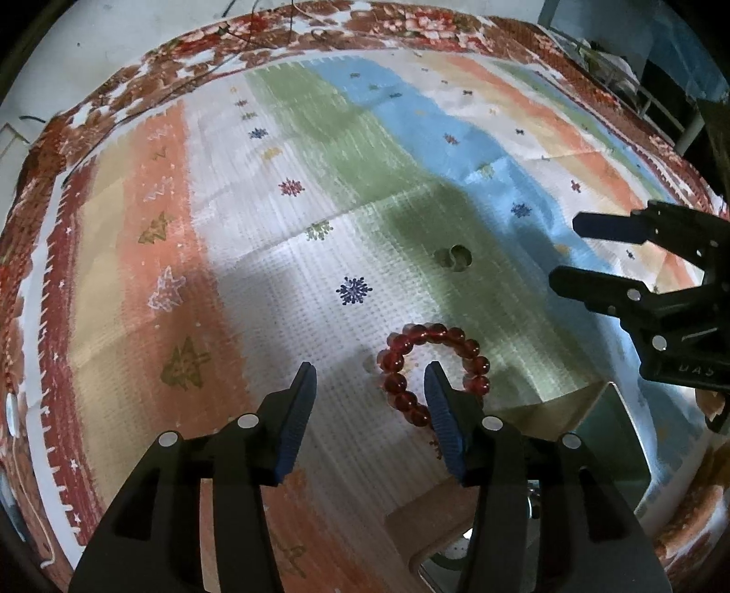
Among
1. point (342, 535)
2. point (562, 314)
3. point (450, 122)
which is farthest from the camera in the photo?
point (450, 122)

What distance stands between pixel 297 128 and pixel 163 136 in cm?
21.0

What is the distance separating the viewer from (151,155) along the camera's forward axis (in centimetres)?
24.4

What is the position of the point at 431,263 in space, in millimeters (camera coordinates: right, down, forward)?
(47, -28, 205)

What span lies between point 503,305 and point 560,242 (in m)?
0.107

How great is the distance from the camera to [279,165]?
0.238 m

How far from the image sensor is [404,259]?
0.670ft

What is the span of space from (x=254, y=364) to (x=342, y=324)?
6.3 centimetres

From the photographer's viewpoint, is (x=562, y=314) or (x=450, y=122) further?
(x=450, y=122)

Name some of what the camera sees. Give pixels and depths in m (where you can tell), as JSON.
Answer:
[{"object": "box", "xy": [611, 438]}, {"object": "striped cloth", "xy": [273, 228], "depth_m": 0.207}]

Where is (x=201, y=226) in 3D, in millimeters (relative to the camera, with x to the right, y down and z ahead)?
(-142, -63, 202)

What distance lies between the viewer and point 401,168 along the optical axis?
248 millimetres

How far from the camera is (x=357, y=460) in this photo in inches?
5.69

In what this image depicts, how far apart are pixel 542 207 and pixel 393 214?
16.6cm

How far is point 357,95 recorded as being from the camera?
313 mm

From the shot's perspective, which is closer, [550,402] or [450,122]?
[550,402]

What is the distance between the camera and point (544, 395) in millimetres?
170

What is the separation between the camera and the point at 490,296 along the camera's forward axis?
0.654ft
